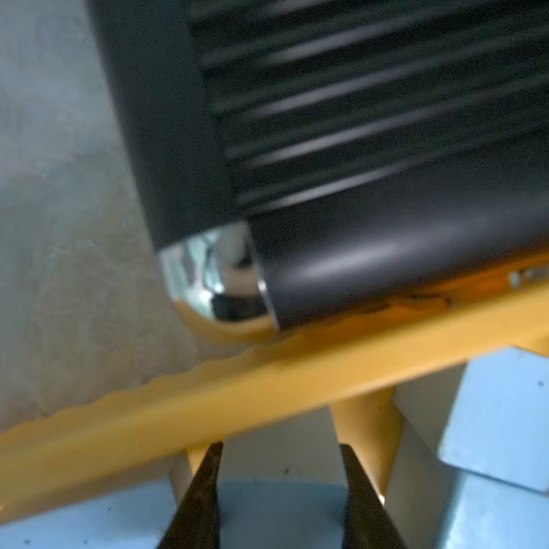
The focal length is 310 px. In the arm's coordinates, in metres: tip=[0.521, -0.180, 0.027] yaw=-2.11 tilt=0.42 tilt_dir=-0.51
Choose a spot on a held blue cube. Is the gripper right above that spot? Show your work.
Held blue cube: pixel (280, 513)
Going straight down, the gripper lands at: (277, 435)
Error right in the image ≈ 0.001 m
Error up in the image ≈ 0.010 m (measured in the arm's xy plane; from this camera angle, the point appears below the landing spot)
Image right, in the arm's axes = (cos(yaw), sin(yaw)) = (cos(-2.11), sin(-2.11)) = (-0.513, -0.858)
Image up, in the arm's axes = (-sin(yaw), cos(yaw)) = (0.858, -0.513)
Move = error right × image right + error up × image up = 0.001 × (-0.513, -0.858) + 0.010 × (0.858, -0.513) = (0.008, -0.006) m
Goal = tip + move = (0.521, -0.180) + (0.008, -0.006) = (0.529, -0.186) m
Distance to move = √(0.008² + (-0.006)²) = 0.010 m
Lined up (within 0.02 m)? 0.010 < 0.02, so yes
